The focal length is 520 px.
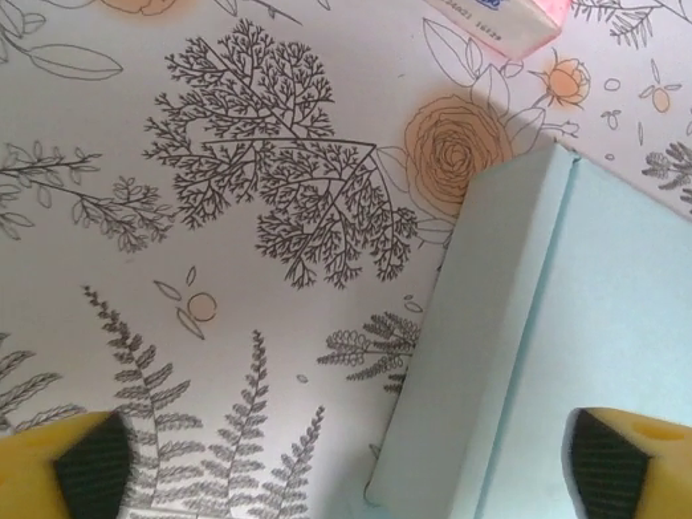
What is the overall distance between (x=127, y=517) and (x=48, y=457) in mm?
64

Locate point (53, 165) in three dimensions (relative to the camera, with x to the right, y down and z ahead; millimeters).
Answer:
(-70, -23, 122)

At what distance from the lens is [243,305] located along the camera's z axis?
0.451 ft

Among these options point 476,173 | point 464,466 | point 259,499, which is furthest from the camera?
point 476,173

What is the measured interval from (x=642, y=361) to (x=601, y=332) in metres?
0.017

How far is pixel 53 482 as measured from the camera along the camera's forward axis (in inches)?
2.78

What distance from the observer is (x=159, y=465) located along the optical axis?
129 millimetres

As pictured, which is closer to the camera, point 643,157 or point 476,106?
point 476,106

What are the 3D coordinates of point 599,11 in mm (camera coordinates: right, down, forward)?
(94, -92, 189)

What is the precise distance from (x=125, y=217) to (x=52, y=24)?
0.050 metres

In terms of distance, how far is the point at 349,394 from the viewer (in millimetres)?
148

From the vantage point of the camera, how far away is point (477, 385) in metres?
0.122

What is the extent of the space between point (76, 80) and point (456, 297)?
11.3 cm

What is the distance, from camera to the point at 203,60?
135 millimetres

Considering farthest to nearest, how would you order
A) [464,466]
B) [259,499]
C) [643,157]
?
[643,157] → [259,499] → [464,466]

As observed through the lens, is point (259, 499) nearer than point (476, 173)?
Yes

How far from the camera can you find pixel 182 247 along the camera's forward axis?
0.433 ft

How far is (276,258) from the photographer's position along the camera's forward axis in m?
0.141

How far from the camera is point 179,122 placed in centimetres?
13.3

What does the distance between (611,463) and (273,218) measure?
0.315ft

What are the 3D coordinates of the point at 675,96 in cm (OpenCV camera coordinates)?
(13.1, -6.5, 20.3)

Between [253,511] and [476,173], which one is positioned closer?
[253,511]
